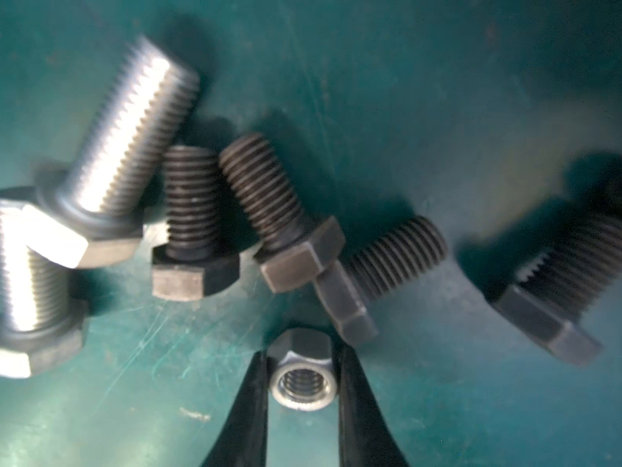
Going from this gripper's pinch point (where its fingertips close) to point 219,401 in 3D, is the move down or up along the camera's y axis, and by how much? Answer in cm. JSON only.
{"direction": "down", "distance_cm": 1.8}

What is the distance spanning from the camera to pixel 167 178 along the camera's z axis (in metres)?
0.058

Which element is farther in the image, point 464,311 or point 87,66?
point 464,311

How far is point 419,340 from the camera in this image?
9.5 centimetres

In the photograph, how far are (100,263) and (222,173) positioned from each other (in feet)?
0.120

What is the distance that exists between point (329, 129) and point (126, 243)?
5.9cm

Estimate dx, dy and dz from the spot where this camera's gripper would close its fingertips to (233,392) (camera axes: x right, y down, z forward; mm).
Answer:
(-24, 13, 9)

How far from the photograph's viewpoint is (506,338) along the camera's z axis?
0.095m

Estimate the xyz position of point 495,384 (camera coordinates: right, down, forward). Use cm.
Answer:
(6.6, 5.1, 10.3)

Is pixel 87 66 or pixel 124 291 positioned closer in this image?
pixel 87 66

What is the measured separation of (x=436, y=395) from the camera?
0.346 feet

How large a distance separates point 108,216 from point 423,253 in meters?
0.078

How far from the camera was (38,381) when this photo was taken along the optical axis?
0.342 ft

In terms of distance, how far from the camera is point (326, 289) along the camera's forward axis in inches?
2.50

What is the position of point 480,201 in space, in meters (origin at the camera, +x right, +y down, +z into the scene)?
(0.045, -0.008, 0.074)

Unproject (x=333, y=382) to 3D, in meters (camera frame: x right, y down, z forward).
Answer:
(0.007, 0.044, 0.085)

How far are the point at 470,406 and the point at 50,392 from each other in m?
0.175

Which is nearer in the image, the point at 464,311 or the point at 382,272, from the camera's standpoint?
the point at 382,272

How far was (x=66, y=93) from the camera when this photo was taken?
61mm

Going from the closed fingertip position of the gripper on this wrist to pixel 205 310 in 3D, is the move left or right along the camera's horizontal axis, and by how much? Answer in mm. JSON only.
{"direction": "left", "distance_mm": 29}

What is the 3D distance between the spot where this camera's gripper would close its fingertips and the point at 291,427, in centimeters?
3.4

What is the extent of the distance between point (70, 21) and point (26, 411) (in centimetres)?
15.6

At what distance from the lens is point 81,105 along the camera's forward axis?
0.062 m

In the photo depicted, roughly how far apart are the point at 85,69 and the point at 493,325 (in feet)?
0.449

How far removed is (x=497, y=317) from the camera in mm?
91
